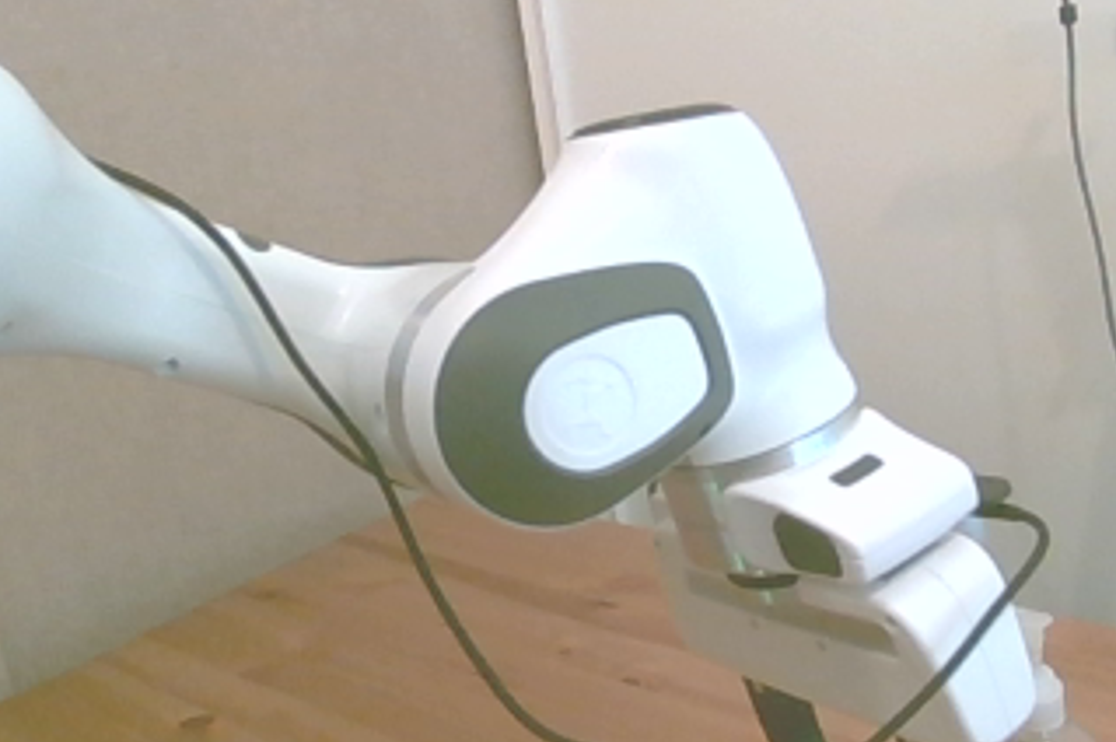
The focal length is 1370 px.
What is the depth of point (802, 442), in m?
0.515
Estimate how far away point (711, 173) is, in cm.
49.4
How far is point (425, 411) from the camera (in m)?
0.463
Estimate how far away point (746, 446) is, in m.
0.513
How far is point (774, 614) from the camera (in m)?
0.571
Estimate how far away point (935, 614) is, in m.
0.483
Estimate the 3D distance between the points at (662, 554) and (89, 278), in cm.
28.3
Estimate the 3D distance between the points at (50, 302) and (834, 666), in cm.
32.1
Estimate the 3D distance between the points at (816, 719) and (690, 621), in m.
0.072
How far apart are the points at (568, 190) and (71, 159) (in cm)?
16.5
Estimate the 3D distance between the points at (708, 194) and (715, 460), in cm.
10.3
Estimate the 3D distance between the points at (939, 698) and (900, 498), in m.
0.074
